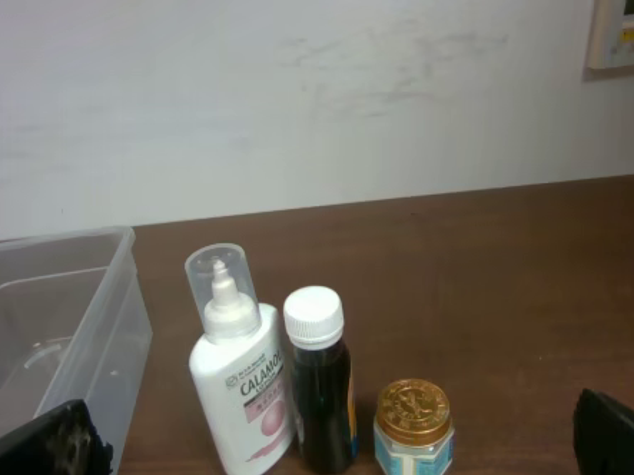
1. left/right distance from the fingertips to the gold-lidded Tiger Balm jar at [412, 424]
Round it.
Estimate: 5 cm right.
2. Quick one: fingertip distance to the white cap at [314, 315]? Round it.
Estimated at 13 cm.
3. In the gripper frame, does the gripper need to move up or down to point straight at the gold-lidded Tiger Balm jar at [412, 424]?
Move down.
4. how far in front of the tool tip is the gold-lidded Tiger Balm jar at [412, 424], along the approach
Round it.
11 cm in the pointing direction.
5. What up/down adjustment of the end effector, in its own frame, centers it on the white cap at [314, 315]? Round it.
It's 5 cm down.
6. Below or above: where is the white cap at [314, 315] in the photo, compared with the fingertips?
In the photo, the white cap at [314, 315] is above the fingertips.
